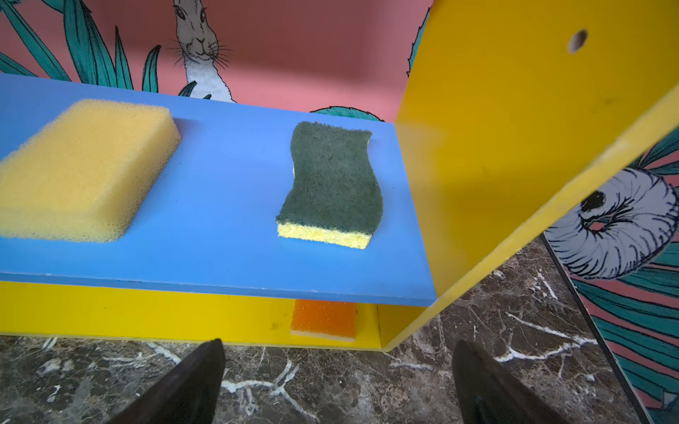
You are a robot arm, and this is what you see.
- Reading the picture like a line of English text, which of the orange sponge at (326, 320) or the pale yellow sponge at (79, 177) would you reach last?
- the orange sponge
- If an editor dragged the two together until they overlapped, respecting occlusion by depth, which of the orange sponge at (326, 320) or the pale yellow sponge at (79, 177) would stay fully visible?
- the pale yellow sponge
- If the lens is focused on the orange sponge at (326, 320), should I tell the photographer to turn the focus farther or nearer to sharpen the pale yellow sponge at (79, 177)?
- nearer
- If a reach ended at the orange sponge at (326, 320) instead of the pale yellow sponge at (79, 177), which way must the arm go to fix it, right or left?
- left
